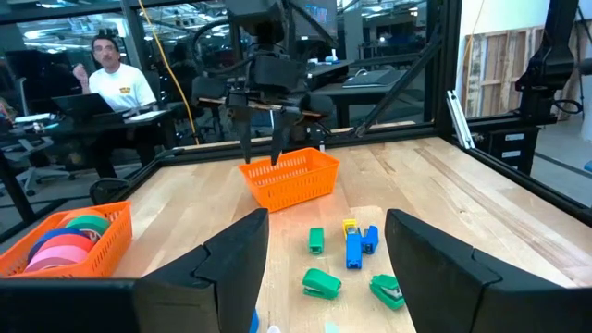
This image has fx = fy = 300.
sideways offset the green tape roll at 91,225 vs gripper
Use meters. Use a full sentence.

Lining my fingers up with the green tape roll at 91,225 takes a sideways move of 0.293 meters to the left.

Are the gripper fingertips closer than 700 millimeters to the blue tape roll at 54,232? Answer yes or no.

yes

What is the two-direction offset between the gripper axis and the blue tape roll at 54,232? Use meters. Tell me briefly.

Move 0.324 meters to the left and 0.149 meters down.

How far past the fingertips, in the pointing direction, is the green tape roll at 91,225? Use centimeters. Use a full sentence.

The approach-axis offset between the TCP and the green tape roll at 91,225 is 25.6 centimeters.

